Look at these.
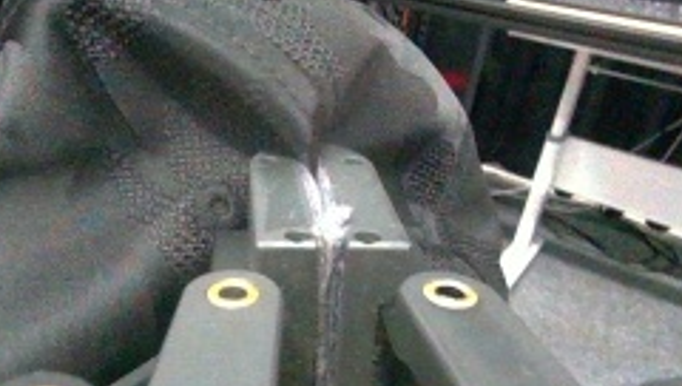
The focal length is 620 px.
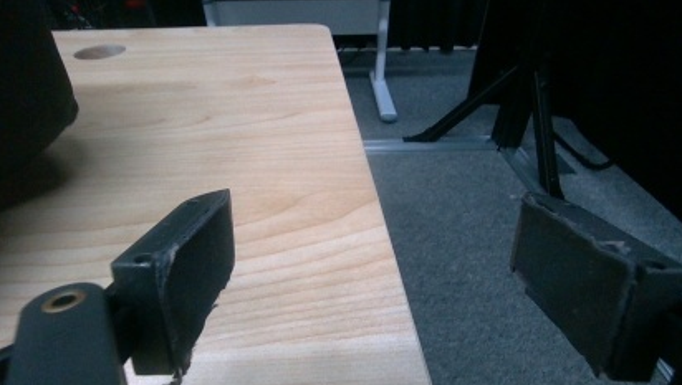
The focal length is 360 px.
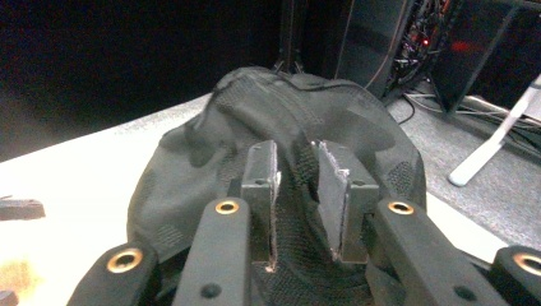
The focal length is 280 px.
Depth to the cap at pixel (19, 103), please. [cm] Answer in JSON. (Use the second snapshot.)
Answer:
{"value_cm": 17}
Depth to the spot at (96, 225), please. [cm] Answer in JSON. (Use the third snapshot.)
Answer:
{"value_cm": 37}
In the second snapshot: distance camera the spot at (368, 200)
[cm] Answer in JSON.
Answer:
{"value_cm": 20}
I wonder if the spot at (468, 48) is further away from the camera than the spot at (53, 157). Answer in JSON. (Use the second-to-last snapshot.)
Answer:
{"value": true}
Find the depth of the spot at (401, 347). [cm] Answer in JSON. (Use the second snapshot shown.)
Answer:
{"value_cm": 13}
